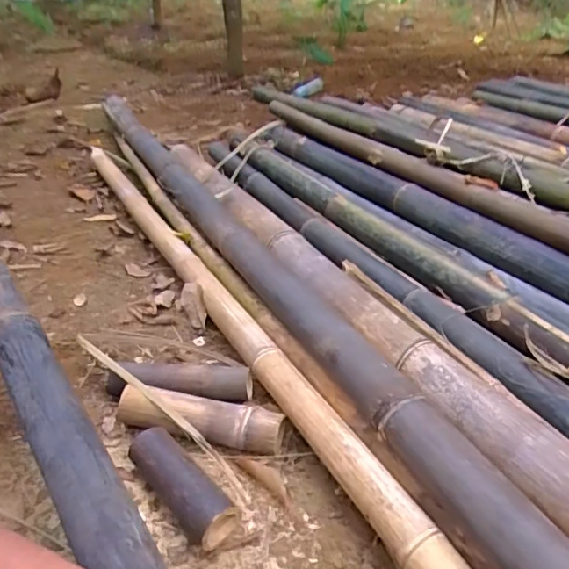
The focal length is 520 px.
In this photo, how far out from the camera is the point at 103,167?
193.1cm

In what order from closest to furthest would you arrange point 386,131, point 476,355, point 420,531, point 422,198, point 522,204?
1. point 420,531
2. point 476,355
3. point 522,204
4. point 422,198
5. point 386,131

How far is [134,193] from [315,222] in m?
0.63

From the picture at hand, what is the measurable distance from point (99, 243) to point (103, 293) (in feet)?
0.89

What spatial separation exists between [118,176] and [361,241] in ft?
3.18

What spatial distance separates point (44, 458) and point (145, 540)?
0.15 m

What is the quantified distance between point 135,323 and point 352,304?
0.45m

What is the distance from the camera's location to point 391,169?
4.844 ft

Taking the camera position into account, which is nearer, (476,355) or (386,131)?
(476,355)

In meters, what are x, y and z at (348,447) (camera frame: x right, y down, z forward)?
(0.084, 0.216, 0.690)

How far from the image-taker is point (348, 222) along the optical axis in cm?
133.0

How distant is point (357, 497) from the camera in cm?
65.1

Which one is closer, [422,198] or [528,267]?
[528,267]

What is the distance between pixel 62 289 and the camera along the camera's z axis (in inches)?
46.70

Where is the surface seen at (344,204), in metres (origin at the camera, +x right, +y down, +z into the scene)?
(0.153, -0.204, 1.325)

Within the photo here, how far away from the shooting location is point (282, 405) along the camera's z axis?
0.80 m

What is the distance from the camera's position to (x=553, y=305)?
970 mm

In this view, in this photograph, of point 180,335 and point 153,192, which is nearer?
point 180,335

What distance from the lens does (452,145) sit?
1.62 metres

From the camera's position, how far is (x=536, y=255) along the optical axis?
1043mm

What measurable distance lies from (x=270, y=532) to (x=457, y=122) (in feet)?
4.60

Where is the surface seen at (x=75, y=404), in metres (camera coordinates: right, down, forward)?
(-0.238, 0.137, 0.594)

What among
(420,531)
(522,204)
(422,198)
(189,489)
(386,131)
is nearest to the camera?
(420,531)
